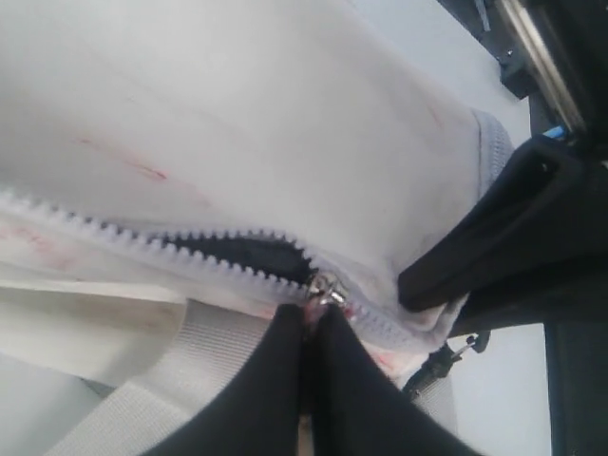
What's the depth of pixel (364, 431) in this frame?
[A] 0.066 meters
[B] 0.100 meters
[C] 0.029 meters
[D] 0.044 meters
[A] 0.066 meters
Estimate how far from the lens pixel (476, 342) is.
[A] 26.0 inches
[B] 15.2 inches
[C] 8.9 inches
[B] 15.2 inches
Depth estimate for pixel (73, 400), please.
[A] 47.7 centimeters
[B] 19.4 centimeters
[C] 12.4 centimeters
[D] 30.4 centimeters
[B] 19.4 centimeters
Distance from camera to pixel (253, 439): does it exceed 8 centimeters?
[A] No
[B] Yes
[A] No
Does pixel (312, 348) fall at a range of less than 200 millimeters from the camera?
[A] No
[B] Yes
[B] Yes
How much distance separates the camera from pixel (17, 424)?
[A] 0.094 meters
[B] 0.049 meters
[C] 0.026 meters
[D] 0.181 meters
[D] 0.181 meters
